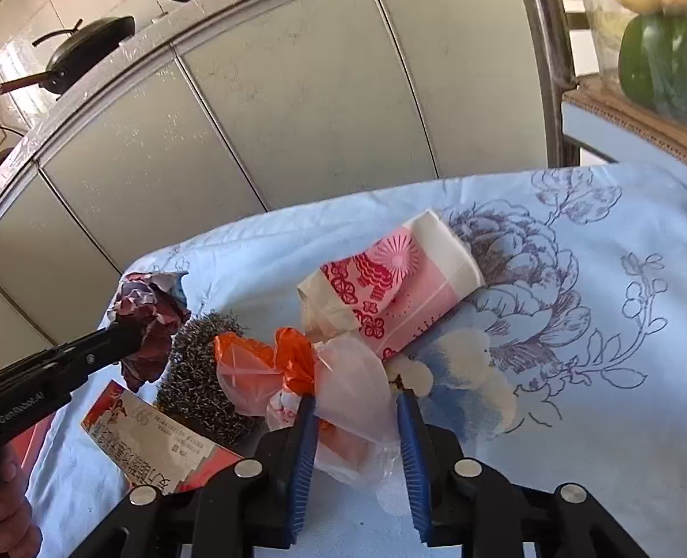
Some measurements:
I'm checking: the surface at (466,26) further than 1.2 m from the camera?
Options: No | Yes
No
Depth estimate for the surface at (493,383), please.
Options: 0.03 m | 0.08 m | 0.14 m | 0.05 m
0.14 m
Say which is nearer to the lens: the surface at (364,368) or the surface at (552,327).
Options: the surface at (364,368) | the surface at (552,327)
the surface at (364,368)
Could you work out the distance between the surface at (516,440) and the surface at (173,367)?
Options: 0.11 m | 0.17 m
0.17 m
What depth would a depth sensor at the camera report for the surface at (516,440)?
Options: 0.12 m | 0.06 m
0.12 m
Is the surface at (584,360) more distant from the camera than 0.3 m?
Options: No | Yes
No
